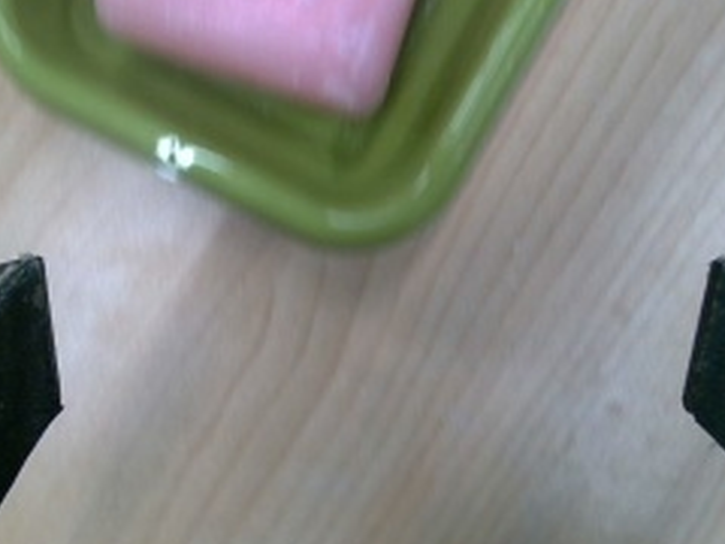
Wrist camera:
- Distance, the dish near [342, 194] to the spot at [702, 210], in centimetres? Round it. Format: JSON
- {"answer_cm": 9}
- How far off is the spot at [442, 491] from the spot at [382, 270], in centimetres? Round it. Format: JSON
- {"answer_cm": 6}
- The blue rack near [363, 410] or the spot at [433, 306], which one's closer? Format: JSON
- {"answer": null}
